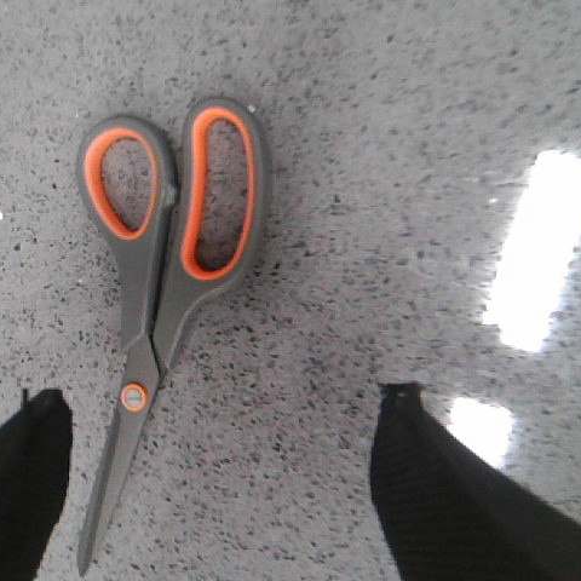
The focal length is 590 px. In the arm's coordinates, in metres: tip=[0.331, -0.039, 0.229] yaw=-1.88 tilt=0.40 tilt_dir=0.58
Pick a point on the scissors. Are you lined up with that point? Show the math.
Scissors: at (166, 283)
Spot straight below the gripper: (311, 325)
Gap right in the picture ≈ -0.055 m
Gap up in the picture ≈ 0.013 m
Picture right, in the arm's axes = (cos(yaw), sin(yaw)) = (cos(-1.88), sin(-1.88)) = (-0.304, -0.953)
Picture up, in the arm's axes = (-sin(yaw), cos(yaw)) = (0.953, -0.304)
Move = gap right · picture right + gap up · picture up = -0.055 · (-0.304, -0.953) + 0.013 · (0.953, -0.304) = (0.029, 0.048) m
Target = tip + move = (0.331, -0.039) + (0.029, 0.048) = (0.360, 0.009) m
Length of the move = √(0.029² + 0.048²) = 0.056 m
Lined up (within 0.02 m)? 0.056 ≥ 0.02, so no
